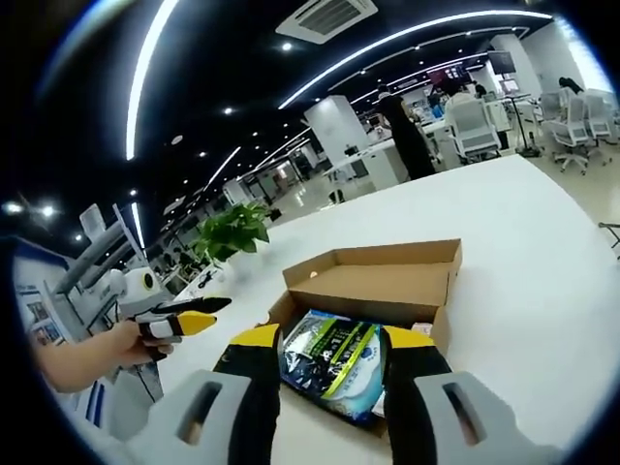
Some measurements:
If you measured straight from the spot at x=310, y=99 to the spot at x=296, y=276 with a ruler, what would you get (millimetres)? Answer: 5390
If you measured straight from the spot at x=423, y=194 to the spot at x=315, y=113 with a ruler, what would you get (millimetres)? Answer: 5417
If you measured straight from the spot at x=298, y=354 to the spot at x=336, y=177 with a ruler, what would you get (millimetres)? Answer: 5126
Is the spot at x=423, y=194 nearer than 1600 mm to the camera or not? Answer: yes
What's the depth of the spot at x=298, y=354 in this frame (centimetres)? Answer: 26.7
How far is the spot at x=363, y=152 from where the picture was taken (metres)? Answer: 3.250
